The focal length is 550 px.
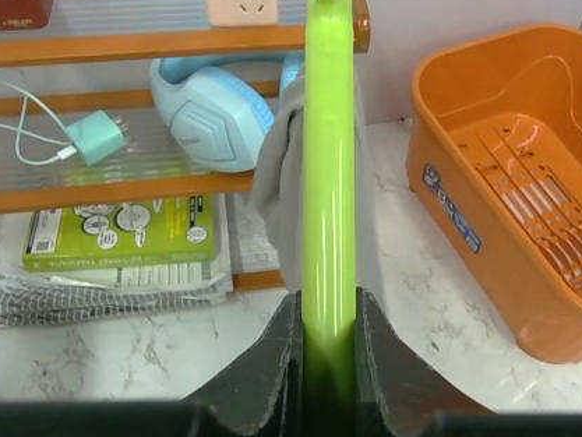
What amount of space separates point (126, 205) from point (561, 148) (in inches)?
23.03

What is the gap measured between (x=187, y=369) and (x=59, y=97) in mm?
322

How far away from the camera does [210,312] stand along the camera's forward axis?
639 millimetres

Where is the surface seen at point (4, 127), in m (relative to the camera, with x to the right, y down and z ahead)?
(-0.290, -0.092, 0.584)

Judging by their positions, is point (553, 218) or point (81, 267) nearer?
point (81, 267)

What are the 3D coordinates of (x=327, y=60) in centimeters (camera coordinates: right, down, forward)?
(0.9, -3.6, 12.8)

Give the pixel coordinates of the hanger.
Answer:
(328, 152)

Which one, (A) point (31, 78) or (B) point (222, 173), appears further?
(A) point (31, 78)

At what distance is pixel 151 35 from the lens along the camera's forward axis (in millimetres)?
459

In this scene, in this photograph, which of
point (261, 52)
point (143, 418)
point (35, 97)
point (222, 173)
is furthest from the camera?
point (35, 97)

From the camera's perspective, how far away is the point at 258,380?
8.8 cm

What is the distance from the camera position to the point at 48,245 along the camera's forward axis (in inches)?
23.82

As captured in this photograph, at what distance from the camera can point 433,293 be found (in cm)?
64.9

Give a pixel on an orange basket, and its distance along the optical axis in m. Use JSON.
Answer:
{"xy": [556, 306], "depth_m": 0.493}

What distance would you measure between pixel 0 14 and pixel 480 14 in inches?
20.80

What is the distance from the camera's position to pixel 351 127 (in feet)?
0.409

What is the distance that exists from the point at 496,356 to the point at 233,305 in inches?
12.17

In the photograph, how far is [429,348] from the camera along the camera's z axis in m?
0.611

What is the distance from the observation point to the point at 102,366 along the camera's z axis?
1.986 ft
